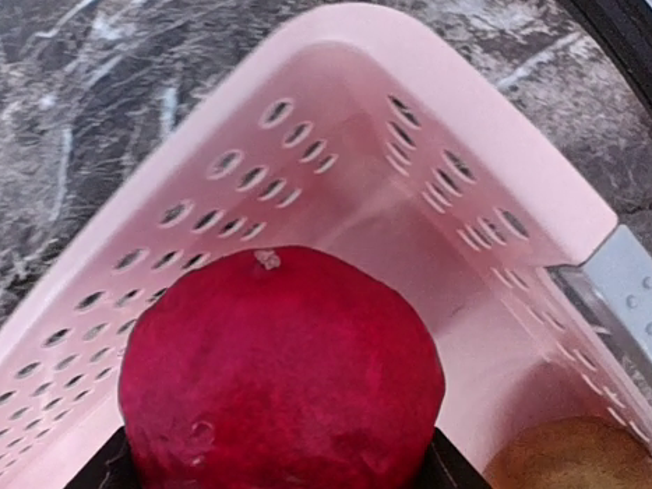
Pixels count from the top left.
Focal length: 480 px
1. Find the real distance, not the image one, between the surface at (594, 313) and the surface at (35, 408). Report lengths in cm. Digits only.
15.6
2. between the surface at (288, 266) and the surface at (90, 369) which is further from camera
surface at (90, 369)
3. Estimate depth: the surface at (249, 62). Report lengths in cm. Digits only.
8.0
4. How much is the distance from the surface at (99, 136) to the surface at (90, 369)? Report lengths in cm. Digits only.
9.7
5. Compare the depth of the surface at (99, 136) and the surface at (35, 408). Which is farther?
surface at (99, 136)
6. What's the distance to the surface at (594, 313) from the camera position? Report lengths in cm. Digits only.
7.9
